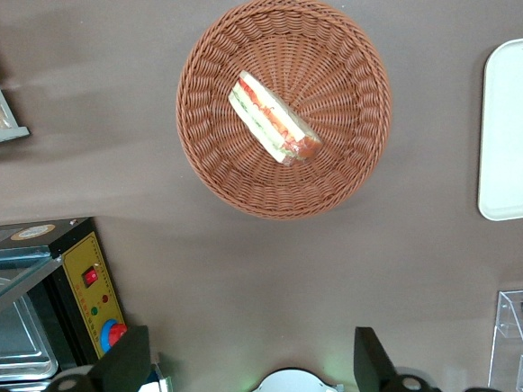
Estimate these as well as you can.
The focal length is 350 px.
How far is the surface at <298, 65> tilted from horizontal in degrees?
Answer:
5
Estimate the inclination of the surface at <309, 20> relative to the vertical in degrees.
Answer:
22
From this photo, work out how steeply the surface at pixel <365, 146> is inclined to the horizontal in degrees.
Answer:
62
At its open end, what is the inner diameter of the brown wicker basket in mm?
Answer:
272
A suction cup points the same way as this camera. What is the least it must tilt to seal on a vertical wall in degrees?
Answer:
72
